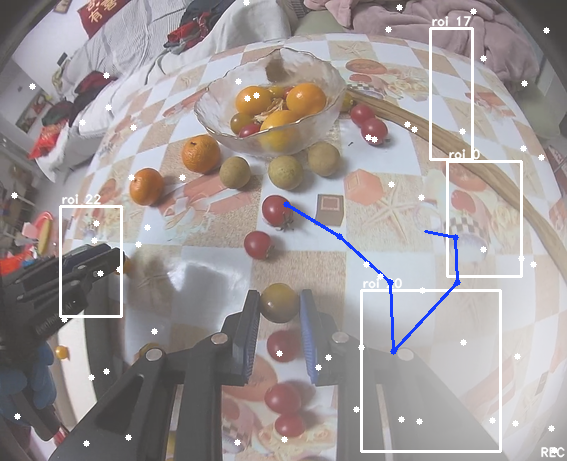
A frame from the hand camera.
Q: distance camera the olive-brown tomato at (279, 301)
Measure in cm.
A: Somewhere near 11.1 cm.
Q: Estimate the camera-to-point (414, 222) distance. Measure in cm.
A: That's 13.5 cm.
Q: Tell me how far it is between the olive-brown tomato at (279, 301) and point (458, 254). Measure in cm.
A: The distance is about 13.4 cm.
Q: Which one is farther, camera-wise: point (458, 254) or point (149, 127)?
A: It would be point (149, 127).
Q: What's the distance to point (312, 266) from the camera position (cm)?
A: About 14.5 cm.
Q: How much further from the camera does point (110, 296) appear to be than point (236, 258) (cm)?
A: Roughly 2.5 cm.
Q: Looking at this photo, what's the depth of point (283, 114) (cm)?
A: Point (283, 114) sits about 14.7 cm away.
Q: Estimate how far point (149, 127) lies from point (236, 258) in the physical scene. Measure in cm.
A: Looks like 27.2 cm.
